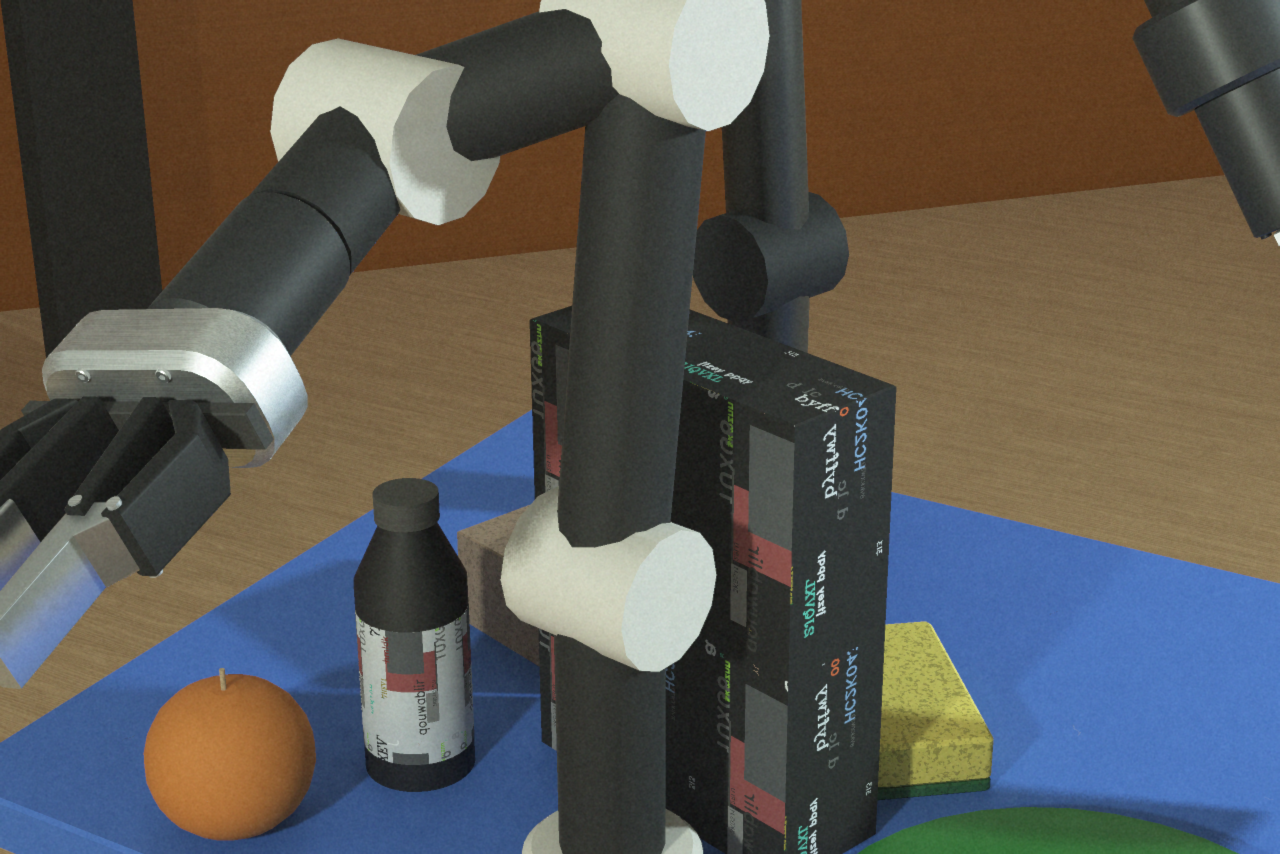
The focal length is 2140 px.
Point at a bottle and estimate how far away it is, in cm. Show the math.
Pixel: (413, 644)
Edge pixels: (405, 478), (420, 791)
Apparent size = sqrt((420 - 405)**2 + (791 - 478)**2) = 313 px
True size ~ 15.0 cm
Distance from the camera = focal length * true size / apparent size = 2140 * 15.0 / 313 = 102.6 cm
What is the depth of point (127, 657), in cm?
270.1
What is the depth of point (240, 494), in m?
3.135
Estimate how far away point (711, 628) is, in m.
0.919
